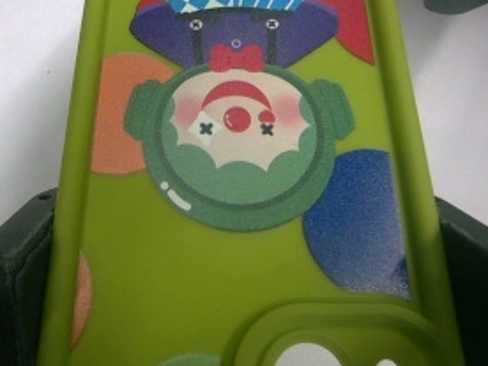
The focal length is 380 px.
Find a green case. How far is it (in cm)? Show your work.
Position in the image: (248, 274)
Opposite edges: (61, 182), (428, 182)
Apparent size = 428 - 61 = 367 px
Real size: about 6.9 cm
Distance = focal length * real size / apparent size = 380 * 6.9 / 367 = 7.1 cm
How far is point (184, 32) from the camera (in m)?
0.082
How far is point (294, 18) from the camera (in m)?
0.081
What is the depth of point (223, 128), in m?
0.075
